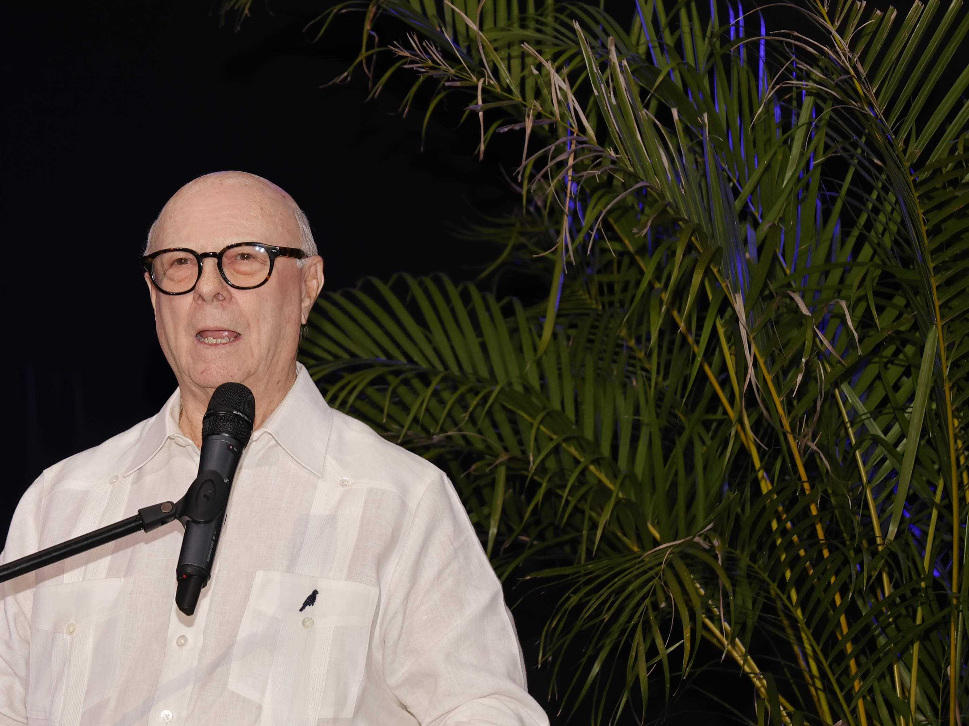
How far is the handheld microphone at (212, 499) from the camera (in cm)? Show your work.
Edges: (241, 384), (177, 606)
Actual span parallel to the image plane ≈ 17.5 cm
Span in pixels = √((241 - 177)² + (606 - 384)²) = 231 px
Focal length ≈ 5390 px
Depth = focal length · actual span / span in pixels = 5390 · 17.5 / 231 = 408.3 cm
